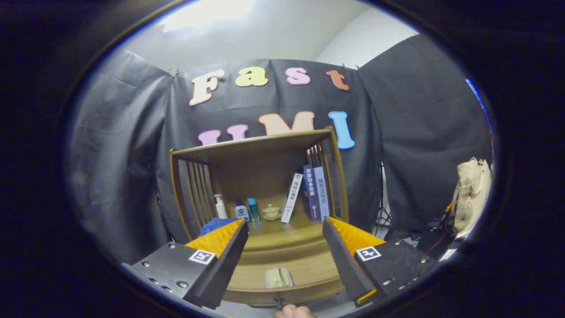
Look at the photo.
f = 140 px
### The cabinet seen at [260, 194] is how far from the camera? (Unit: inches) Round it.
About 29 in from the camera.

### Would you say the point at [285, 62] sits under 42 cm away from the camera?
nope

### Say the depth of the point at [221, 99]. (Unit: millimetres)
Roughly 779 mm from the viewpoint.

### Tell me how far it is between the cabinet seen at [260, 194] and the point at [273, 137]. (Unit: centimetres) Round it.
Around 43 cm, point to point.

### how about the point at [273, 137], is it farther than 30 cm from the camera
yep

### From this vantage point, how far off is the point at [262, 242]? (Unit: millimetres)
422 mm or so.

